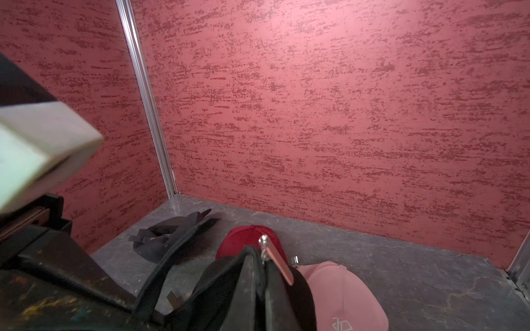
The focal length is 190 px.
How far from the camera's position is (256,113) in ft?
2.01

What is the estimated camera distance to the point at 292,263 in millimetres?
516

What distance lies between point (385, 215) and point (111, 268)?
2.711ft

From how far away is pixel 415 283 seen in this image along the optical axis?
0.45 metres

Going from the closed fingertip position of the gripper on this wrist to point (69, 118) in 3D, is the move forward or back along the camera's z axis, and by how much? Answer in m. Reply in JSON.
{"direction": "back", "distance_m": 0.024}

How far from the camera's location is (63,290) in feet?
0.29

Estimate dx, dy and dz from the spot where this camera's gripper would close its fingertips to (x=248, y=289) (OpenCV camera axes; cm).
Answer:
(-0.6, -0.5, -2.5)

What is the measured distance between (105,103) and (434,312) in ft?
3.54

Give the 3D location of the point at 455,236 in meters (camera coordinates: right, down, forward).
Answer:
(0.528, 0.190, 0.506)

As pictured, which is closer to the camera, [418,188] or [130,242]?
[418,188]

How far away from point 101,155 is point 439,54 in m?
1.00

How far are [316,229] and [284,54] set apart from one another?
20.56 inches

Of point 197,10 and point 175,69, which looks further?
point 175,69

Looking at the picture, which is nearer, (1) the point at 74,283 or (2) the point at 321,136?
(1) the point at 74,283

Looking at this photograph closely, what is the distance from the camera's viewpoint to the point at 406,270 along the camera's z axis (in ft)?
1.59

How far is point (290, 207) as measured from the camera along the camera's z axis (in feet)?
2.27

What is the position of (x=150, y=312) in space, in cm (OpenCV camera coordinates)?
(-6.3, 7.9, 10.4)

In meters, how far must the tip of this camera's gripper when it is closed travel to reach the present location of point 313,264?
0.47

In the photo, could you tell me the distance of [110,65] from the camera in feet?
2.17

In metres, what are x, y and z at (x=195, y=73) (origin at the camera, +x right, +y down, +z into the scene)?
(-0.231, -0.292, 0.656)

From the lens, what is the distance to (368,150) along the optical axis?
51.5 cm

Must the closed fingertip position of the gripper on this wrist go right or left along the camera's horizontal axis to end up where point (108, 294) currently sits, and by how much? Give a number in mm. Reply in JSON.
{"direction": "left", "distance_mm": 83}

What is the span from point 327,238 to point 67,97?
0.90 metres

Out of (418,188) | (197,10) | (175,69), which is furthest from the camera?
(175,69)

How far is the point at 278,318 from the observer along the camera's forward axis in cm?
6.3

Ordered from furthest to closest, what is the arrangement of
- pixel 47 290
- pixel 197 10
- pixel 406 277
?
pixel 197 10 > pixel 406 277 > pixel 47 290

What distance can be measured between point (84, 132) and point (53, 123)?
1.1 cm
